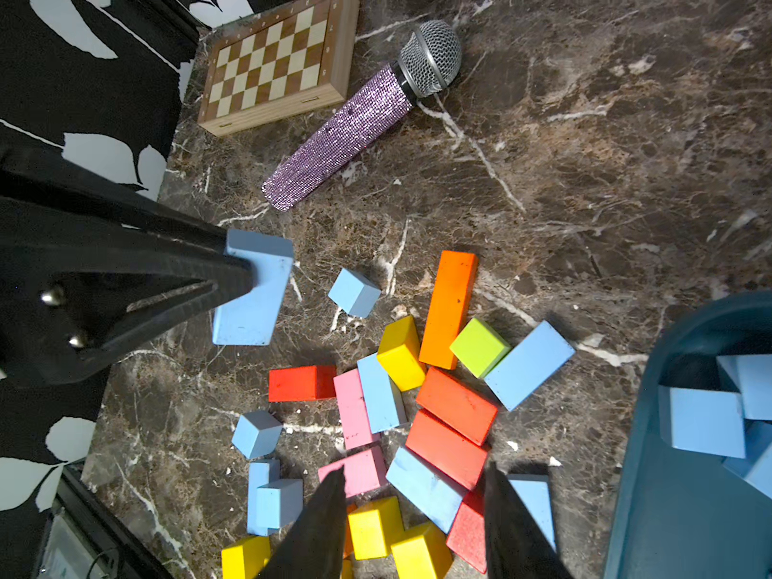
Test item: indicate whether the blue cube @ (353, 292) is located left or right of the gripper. My answer: left.
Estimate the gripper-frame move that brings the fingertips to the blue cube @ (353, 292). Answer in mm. The TCP reaches the blue cube @ (353, 292) after a tool-frame translation of 55 mm to the left, 39 mm down and 200 mm forward.
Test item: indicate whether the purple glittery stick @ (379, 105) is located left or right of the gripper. My answer: left.
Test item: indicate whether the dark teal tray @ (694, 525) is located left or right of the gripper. My answer: right.
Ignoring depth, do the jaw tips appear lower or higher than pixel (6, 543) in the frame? In the frame, the jaw tips appear higher than pixel (6, 543).
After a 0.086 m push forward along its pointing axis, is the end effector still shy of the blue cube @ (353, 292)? yes
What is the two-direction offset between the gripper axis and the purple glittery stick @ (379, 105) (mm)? Shift 34 mm to the left and 103 mm up.
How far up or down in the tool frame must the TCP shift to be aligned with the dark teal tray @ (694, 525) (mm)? The TCP, moving up or down in the end effector's frame to center on the dark teal tray @ (694, 525), needs to go 105 mm down.
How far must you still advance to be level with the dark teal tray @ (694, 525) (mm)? Approximately 51 mm.
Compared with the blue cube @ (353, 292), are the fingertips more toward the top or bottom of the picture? The fingertips are closer to the bottom edge than the blue cube @ (353, 292).
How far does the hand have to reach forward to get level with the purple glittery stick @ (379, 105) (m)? It's 0.284 m.
